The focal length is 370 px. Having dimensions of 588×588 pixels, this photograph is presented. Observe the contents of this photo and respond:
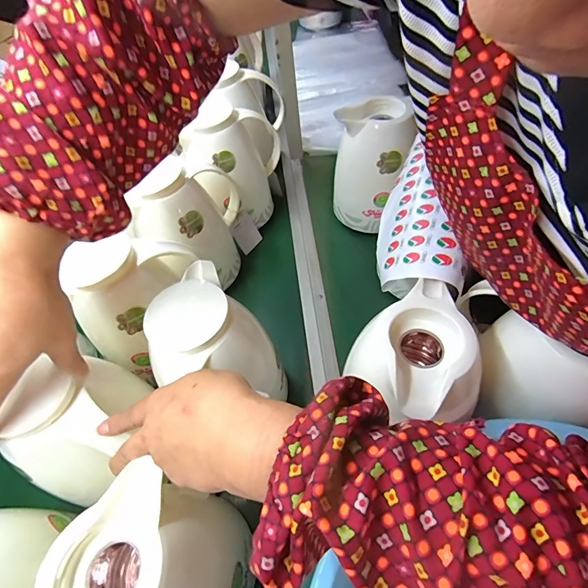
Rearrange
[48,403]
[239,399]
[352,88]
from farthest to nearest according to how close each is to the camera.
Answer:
[352,88]
[48,403]
[239,399]

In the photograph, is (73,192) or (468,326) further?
(468,326)

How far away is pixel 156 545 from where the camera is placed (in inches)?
10.57

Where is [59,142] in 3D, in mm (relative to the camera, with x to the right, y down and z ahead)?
(-152, -98, 238)

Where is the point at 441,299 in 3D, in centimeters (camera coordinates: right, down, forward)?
(14.2, 0.5, 35.5)

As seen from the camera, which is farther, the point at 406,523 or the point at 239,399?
the point at 239,399

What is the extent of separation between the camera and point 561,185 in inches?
8.82

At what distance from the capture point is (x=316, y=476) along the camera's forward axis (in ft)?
0.609

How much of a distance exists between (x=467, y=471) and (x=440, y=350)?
17.6cm

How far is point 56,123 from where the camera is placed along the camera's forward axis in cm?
24.0

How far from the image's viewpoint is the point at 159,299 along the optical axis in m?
0.375

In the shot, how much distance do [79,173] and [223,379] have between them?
172 mm

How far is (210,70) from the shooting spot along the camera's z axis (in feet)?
1.002

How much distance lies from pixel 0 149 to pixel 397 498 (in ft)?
0.992

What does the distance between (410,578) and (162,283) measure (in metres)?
0.415

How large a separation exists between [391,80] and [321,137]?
377mm

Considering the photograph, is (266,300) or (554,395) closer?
(554,395)

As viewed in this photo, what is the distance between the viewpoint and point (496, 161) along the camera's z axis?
0.828 feet

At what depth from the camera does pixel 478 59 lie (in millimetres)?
222

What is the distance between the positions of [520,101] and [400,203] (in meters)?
0.242

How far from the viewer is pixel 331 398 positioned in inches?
8.61

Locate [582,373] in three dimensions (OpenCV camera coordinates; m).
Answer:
(0.261, 0.071, 0.333)

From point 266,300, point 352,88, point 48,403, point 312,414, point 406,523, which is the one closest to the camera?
point 406,523
